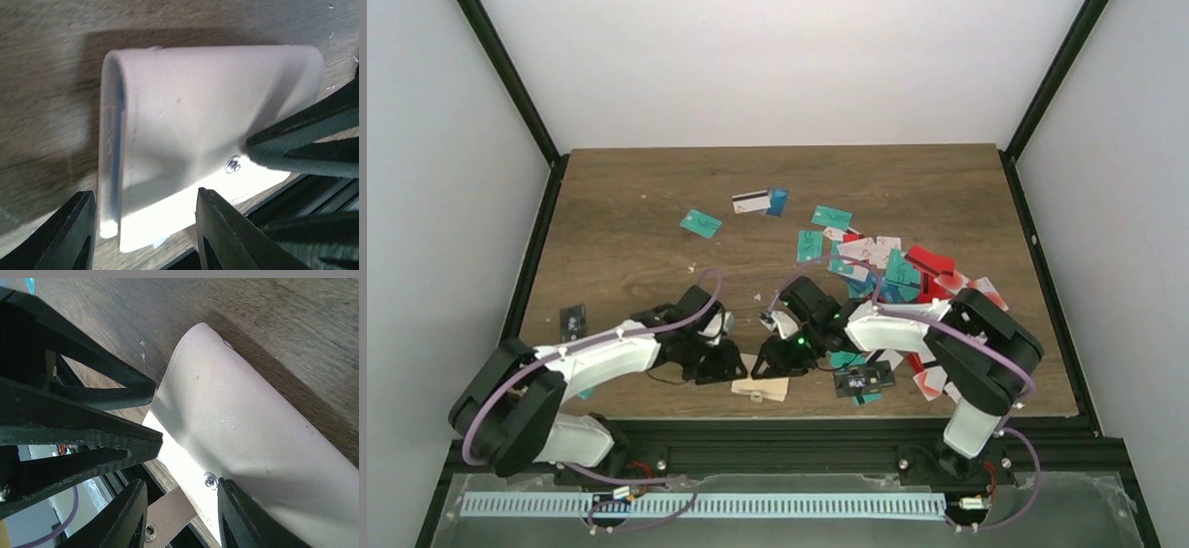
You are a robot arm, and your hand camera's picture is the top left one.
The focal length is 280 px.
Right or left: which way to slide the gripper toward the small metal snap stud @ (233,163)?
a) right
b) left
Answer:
a
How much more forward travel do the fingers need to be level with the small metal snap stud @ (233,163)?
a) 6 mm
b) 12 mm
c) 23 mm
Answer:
c
